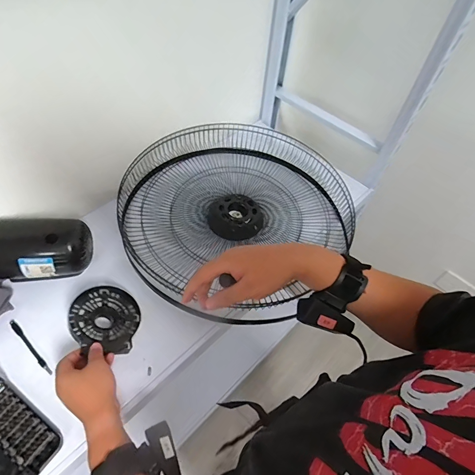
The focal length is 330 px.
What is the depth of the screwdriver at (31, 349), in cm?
56.4
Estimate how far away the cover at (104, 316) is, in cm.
56.3
